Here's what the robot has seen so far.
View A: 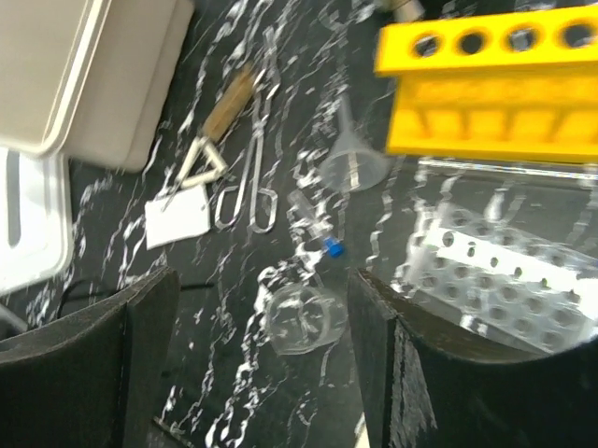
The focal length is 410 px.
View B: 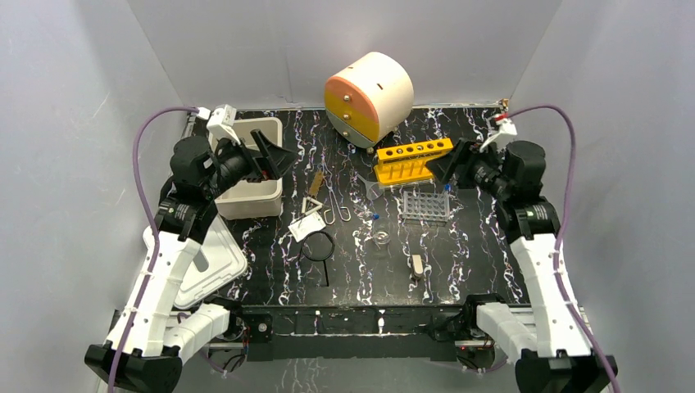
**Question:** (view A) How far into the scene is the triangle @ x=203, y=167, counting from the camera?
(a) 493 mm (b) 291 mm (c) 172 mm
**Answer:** a

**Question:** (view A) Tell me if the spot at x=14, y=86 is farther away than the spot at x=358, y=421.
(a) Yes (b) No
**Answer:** a

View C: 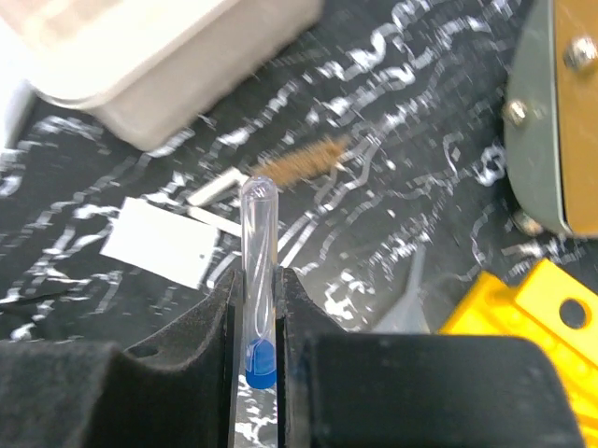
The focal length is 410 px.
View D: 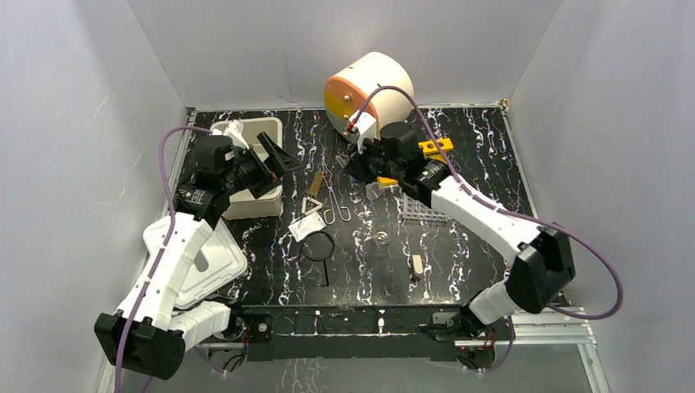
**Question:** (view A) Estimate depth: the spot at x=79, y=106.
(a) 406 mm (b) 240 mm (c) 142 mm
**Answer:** a

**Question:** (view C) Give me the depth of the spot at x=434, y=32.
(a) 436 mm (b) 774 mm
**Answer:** a

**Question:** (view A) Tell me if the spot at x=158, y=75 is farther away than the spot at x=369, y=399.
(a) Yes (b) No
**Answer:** a

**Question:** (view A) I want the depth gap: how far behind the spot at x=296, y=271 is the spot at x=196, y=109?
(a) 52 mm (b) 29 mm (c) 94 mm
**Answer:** c

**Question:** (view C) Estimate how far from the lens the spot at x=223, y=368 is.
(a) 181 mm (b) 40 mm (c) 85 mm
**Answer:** c

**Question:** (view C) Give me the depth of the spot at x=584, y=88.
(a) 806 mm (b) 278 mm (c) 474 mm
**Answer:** b

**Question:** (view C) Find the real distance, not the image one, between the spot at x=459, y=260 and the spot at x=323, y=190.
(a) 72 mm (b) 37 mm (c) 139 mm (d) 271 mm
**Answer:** c

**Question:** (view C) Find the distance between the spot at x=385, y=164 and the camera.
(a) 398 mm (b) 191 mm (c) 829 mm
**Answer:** a

